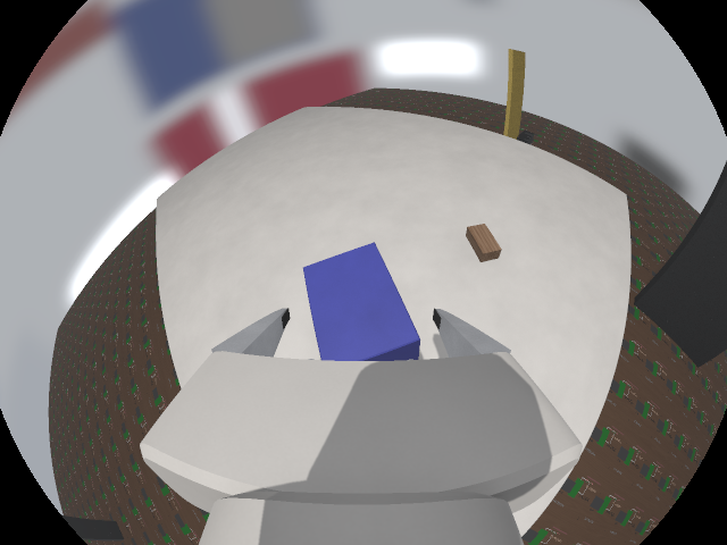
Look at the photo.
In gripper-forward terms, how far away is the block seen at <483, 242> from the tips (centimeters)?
10.4 centimeters.

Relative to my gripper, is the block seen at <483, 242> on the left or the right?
Right.

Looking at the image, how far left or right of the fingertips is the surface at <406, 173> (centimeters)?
7.4 centimeters to the right.

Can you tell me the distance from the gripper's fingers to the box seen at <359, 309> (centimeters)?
0.5 centimeters.

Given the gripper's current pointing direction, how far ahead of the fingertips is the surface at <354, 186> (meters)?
0.262 meters.

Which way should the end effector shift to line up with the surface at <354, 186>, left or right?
Left.

